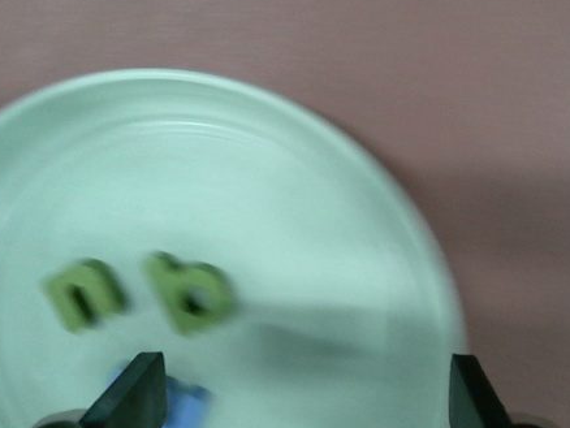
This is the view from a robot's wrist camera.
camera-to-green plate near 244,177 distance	18.6cm
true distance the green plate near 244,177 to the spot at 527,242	10.7cm
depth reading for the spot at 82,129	18.6cm
